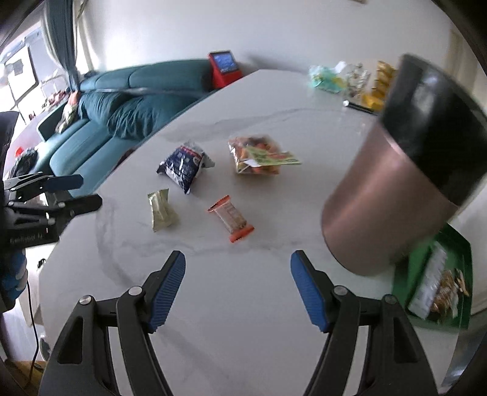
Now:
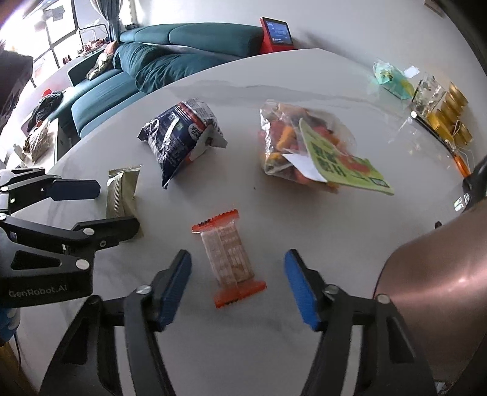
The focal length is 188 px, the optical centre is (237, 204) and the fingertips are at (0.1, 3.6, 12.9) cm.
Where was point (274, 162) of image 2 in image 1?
[241, 167]
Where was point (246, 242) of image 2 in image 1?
[238, 208]
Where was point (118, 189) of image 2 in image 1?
[158, 201]
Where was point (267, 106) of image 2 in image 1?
[231, 140]
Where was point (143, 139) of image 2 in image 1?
[160, 172]
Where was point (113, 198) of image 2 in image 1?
[156, 206]
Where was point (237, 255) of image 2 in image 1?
[235, 213]
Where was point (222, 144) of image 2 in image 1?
[211, 165]
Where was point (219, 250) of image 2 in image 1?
[225, 213]
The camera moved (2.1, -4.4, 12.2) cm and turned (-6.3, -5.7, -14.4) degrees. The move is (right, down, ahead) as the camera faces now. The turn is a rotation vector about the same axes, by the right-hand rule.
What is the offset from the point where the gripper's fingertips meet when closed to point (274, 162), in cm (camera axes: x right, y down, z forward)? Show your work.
Match in image 1: (241, 167)
Lens distortion: small
Without the rotation = (241, 167) rotated by (6.3, 5.7, 14.4) degrees = (272, 149)
Parallax in y = 149 - 162 = -13 px
Pixels from centre = 149 - 204 = -55 px
Depth = (focal length * move down - pixels from centre * move ahead) / parallax = (188 * (-4.4) - (-55) * 12.2) / (-13) = (-827.2 - (-671)) / (-13) = -156.2 / (-13) = 12.0 cm
Right of the camera = (x - centre x) * depth / focal length = (274 - 237) * 12.0 / 188 = 2.4 cm
Down from the camera = (y - centre y) * depth / focal length = (162 - 204) * 12.0 / 188 = -2.7 cm
From the fingertips = (right, down, depth) - fingertips = (2.4, -2.7, 12.0) - (0.1, 3.6, 12.9) = (2.3, -6.3, -0.9) cm
If I closed now, would that point be between the fingertips? no
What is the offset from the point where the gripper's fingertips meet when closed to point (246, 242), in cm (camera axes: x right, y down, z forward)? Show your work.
Match in image 1: (238, 208)
Lens distortion: small
Without the rotation = (238, 208) rotated by (6.3, 5.7, 14.4) degrees = (258, 190)
Parallax in y = 190 - 242 = -52 px
Pixels from centre = 190 - 204 = -14 px
Depth = (focal length * move down - pixels from centre * move ahead) / parallax = (188 * (-4.4) - (-14) * 12.2) / (-52) = (-827.2 - (-170.8)) / (-52) = -656.4 / (-52) = 12.6 cm
Right of the camera = (x - centre x) * depth / focal length = (246 - 237) * 12.6 / 188 = 0.6 cm
Down from the camera = (y - centre y) * depth / focal length = (242 - 204) * 12.6 / 188 = 2.5 cm
From the fingertips = (right, down, depth) - fingertips = (0.6, 2.5, 12.6) - (0.1, 3.6, 12.9) = (0.5, -1.1, -0.3) cm
If I closed now, would that point be between the fingertips? maybe
